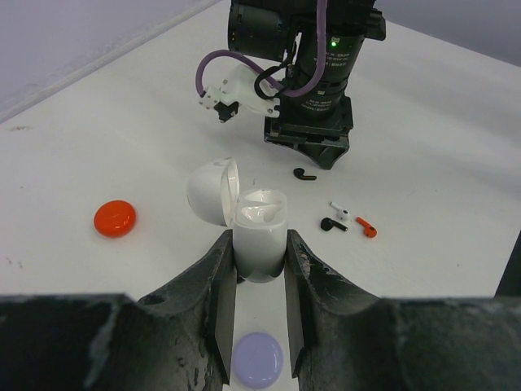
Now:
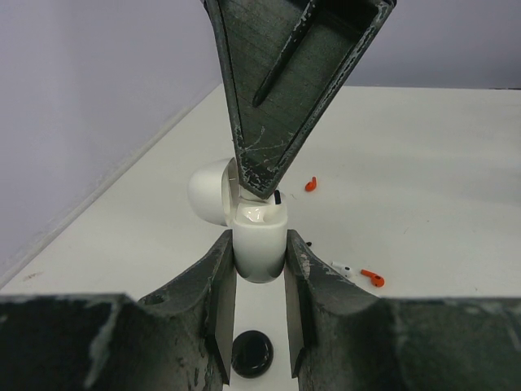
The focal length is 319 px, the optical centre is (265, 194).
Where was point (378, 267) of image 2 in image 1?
[374, 220]
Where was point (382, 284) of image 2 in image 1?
[374, 235]
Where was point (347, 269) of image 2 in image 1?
[345, 212]
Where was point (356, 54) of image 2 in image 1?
moved
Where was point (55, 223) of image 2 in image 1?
[53, 80]
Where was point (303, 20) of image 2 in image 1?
moved
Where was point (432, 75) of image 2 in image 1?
[494, 41]
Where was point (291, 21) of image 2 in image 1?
moved
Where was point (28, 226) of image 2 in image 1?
[22, 74]
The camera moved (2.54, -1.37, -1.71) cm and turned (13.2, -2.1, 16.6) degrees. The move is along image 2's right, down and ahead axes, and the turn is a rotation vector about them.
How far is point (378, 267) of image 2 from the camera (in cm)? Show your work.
Same point in image 1: (374, 220)
Lens distortion: small
With the camera's turn undone = (374, 220) rotated by (-13.2, 2.1, -16.6) degrees = (405, 260)
Parallax in x = 405 - 378 = 27 px
Pixels from centre = 405 - 265 = 140 px
Depth = (focal length * move right - pixels from centre * move ahead) / parallax = (319 * 2.54 - 140 * (-1.71)) / 27 = (810.26 - (-239.4)) / 27 = 1049.66 / 27 = 38.9 cm
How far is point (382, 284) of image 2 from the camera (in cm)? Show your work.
Same point in image 1: (374, 235)
Lens distortion: small
With the camera's turn undone = (374, 235) rotated by (-13.2, 2.1, -16.6) degrees = (411, 276)
Parallax in x = 411 - 382 = 29 px
Pixels from centre = 411 - 265 = 146 px
Depth = (focal length * move right - pixels from centre * move ahead) / parallax = (319 * 2.54 - 146 * (-1.71)) / 29 = (810.26 - (-249.66)) / 29 = 1059.92 / 29 = 36.5 cm
